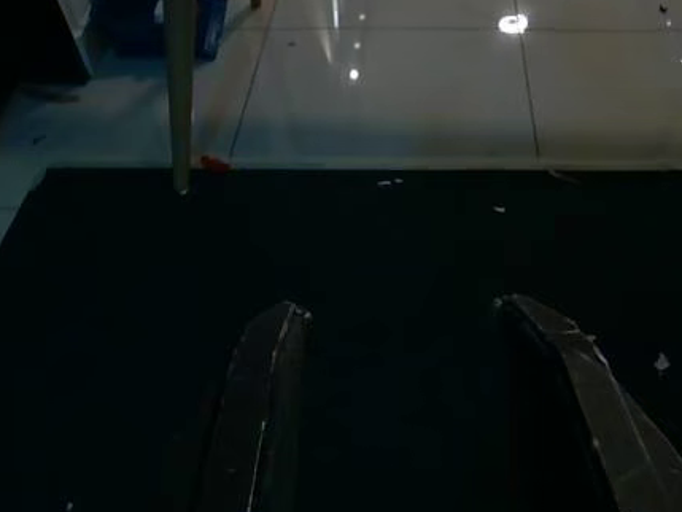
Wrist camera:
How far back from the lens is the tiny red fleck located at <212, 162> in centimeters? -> The camera is 120.8 centimetres from the tiny red fleck located at <212, 162>.
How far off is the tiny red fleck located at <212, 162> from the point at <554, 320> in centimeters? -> Roughly 116.3 centimetres.
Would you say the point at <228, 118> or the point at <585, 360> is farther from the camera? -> I'd go with the point at <228, 118>.
